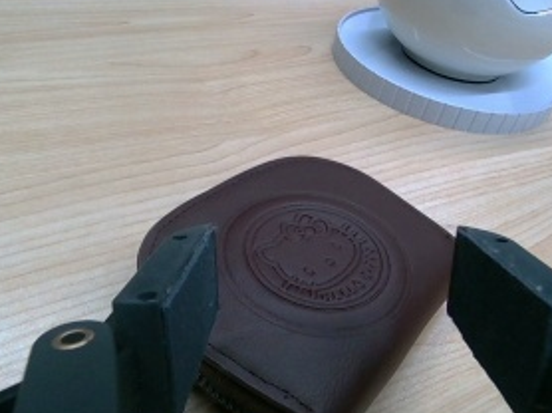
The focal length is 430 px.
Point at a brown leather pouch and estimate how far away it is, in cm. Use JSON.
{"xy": [336, 257], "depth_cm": 14.5}
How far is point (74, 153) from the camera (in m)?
0.202
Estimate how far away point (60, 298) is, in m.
0.151
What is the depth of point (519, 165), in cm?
25.4
